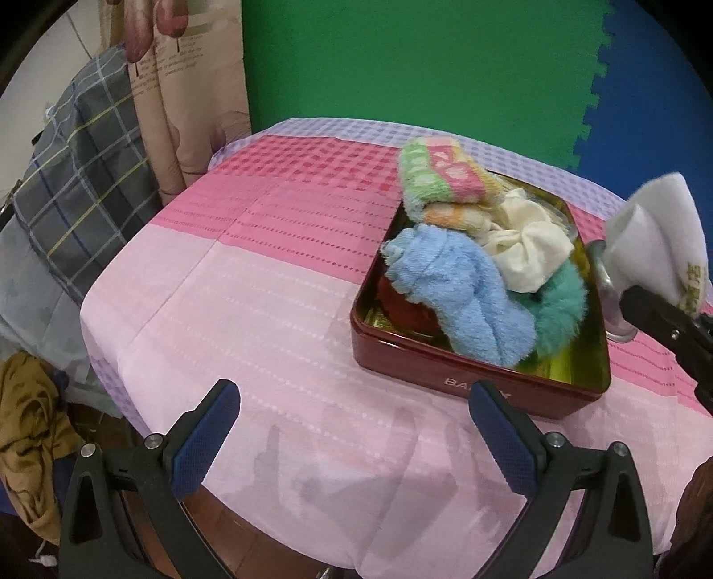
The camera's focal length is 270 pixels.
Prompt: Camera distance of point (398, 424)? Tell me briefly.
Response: Roughly 15.7 cm.

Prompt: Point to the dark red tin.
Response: (450, 379)

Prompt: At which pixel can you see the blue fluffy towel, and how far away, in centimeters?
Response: (454, 299), 14.9 cm

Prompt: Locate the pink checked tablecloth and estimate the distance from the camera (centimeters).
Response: (249, 285), 22.7 cm

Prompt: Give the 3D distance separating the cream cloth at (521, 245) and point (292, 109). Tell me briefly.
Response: It's about 62.4 cm.

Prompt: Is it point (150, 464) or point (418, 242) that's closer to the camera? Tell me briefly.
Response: I'd say point (150, 464).

